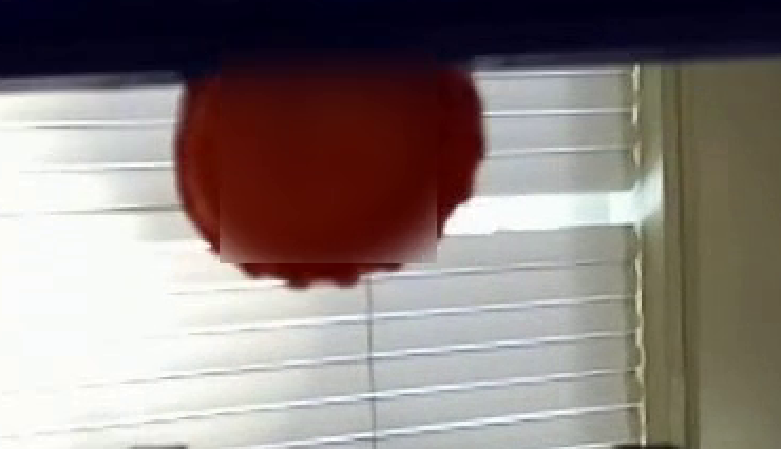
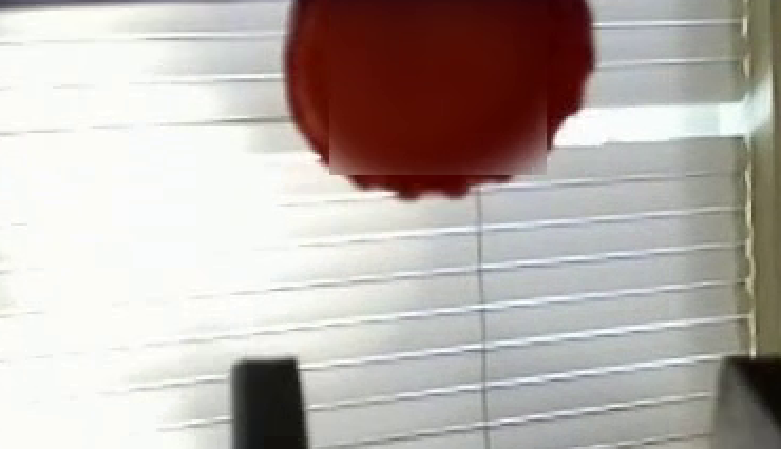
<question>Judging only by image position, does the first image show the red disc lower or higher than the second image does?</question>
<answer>lower</answer>
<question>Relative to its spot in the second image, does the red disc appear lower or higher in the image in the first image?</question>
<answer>lower</answer>
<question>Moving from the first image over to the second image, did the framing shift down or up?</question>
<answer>down</answer>
